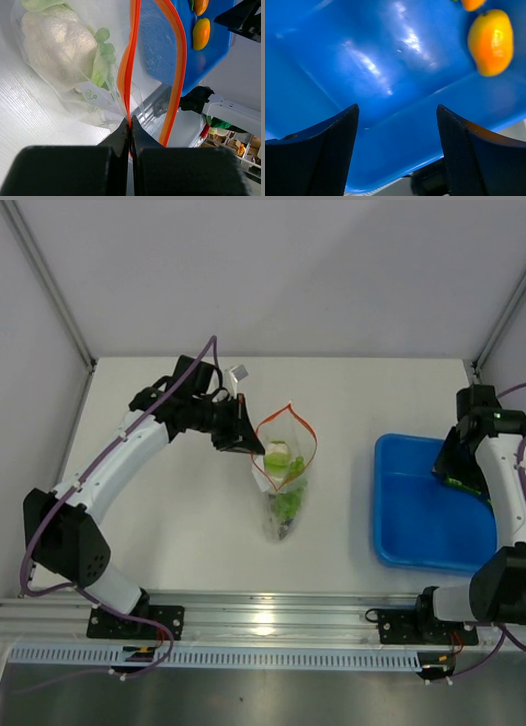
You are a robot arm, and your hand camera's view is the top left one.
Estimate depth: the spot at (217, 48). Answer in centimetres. about 62.4 centimetres
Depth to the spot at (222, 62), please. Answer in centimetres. about 72.1 centimetres
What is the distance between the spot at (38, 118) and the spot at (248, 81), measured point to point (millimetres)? about 804 millimetres
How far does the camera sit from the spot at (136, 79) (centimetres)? about 47.4 centimetres
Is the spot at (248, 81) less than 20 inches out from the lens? no
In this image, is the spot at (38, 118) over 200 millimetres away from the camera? yes
